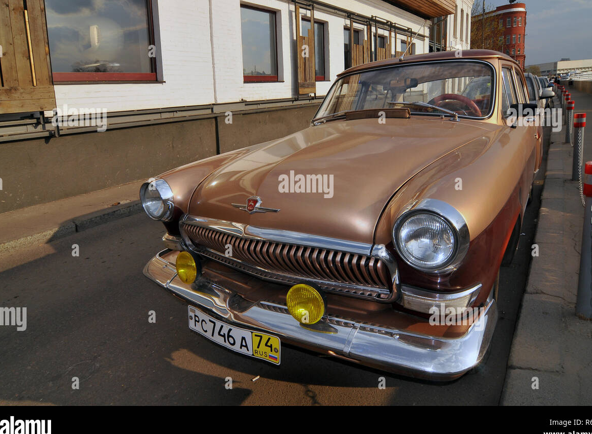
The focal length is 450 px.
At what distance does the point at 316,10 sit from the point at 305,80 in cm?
210

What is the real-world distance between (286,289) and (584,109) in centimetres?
1857

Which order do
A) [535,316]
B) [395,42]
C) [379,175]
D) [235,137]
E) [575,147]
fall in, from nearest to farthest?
1. [379,175]
2. [535,316]
3. [575,147]
4. [235,137]
5. [395,42]

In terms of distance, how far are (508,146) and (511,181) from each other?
449 mm

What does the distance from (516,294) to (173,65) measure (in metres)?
7.01

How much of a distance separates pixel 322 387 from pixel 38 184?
554 centimetres

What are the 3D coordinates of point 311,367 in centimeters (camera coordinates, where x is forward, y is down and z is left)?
(262, 86, -9)

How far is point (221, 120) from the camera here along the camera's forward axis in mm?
9368

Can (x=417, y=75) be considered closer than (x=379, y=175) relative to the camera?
No

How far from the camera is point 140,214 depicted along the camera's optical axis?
20.4ft

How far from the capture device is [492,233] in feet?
6.40

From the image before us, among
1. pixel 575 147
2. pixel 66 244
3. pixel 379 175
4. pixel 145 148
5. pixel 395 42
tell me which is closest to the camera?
pixel 379 175

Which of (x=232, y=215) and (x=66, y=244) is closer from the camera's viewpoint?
(x=232, y=215)

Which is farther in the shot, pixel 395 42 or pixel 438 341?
pixel 395 42

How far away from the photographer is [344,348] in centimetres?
187

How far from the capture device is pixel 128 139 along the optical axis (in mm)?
7500

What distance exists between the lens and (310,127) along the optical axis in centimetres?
369

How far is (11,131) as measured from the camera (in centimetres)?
593

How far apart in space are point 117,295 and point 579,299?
3.28m

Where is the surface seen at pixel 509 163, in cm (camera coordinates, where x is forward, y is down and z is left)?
(256, -31, -122)

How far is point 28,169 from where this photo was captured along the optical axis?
6.19 metres

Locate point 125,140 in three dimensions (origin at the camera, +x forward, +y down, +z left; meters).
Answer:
(7.46, -1.26, 2.77)

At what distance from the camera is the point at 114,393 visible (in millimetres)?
2454
